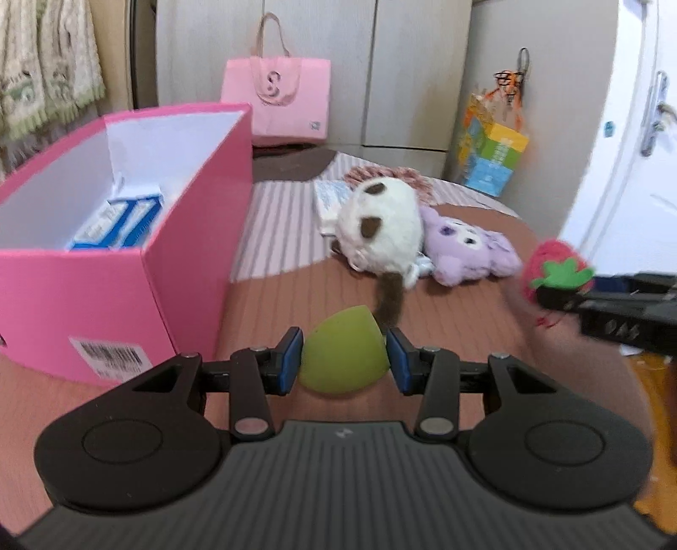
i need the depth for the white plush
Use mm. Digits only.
236

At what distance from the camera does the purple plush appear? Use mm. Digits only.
251

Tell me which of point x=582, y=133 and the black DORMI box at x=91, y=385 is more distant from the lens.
not in the image

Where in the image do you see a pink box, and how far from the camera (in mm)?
x=185, y=237, 139 mm

